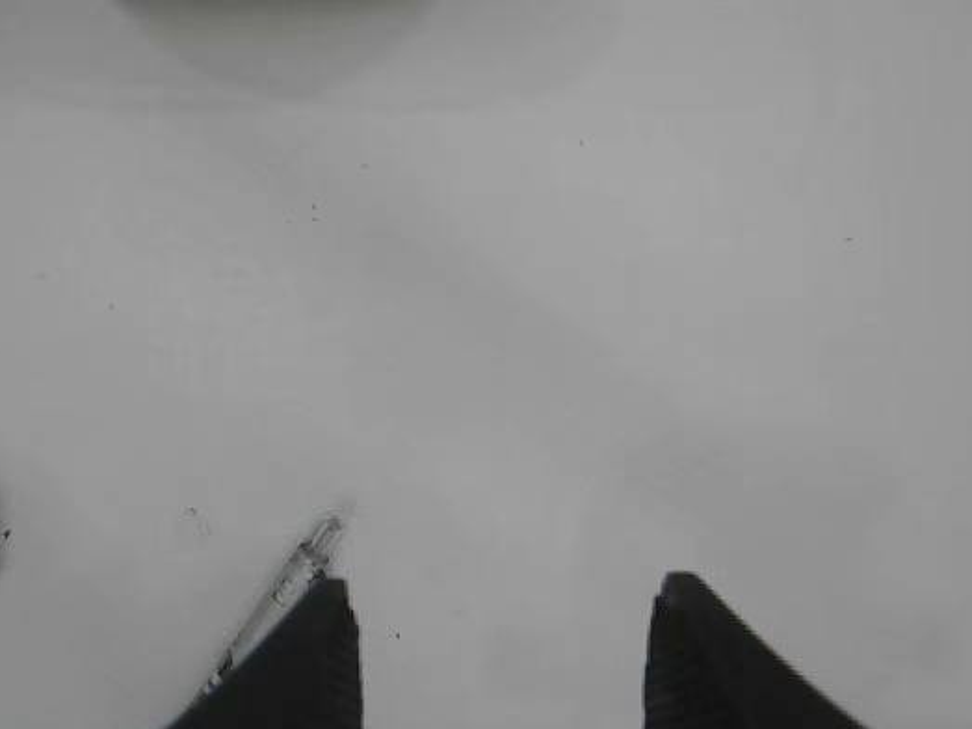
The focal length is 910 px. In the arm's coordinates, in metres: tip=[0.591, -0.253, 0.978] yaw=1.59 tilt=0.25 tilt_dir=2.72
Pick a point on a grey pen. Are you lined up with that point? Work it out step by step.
Grey pen: pixel (313, 562)
Going straight down, the gripper lands at: (428, 373)
Error right in the image ≈ -0.039 m
Error up in the image ≈ -0.060 m
Image right, in the arm's axes = (cos(yaw), sin(yaw)) = (cos(1.59), sin(1.59)) = (-0.019, 1.000)
Image up, in the arm's axes = (-sin(yaw), cos(yaw)) = (-1.000, -0.019)
Move = error right × image right + error up × image up = -0.039 × (-0.019, 1.000) + (-0.060) × (-1.000, -0.019) = (0.061, -0.038) m
Target = tip + move = (0.591, -0.253) + (0.061, -0.038) = (0.652, -0.291) m
Distance to move = √(0.061² + (-0.038)²) = 0.072 m
Lined up (within 0.02 m)? 0.072 ≥ 0.02, so no
